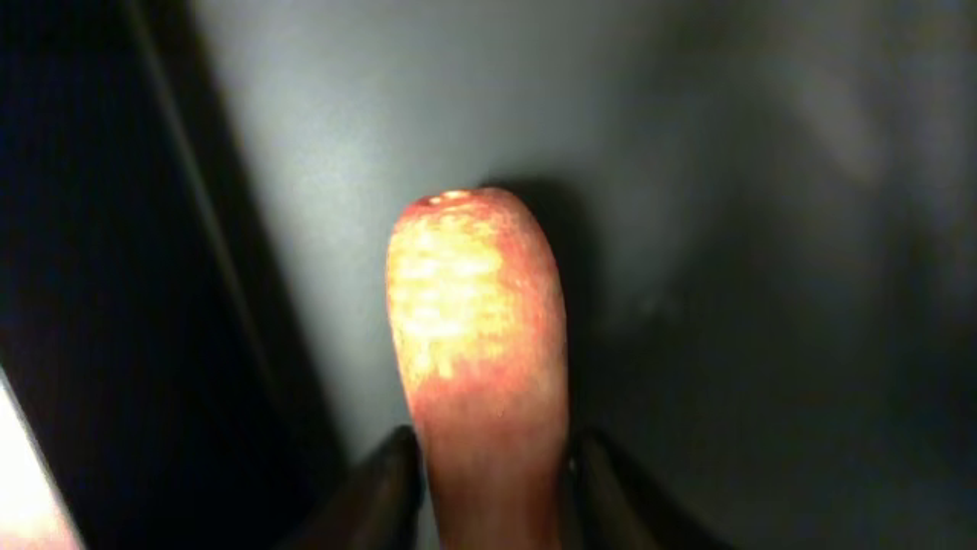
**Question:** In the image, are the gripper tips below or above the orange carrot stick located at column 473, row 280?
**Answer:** Below.

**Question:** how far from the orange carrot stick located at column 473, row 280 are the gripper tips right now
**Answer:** Approximately 4.0 cm.

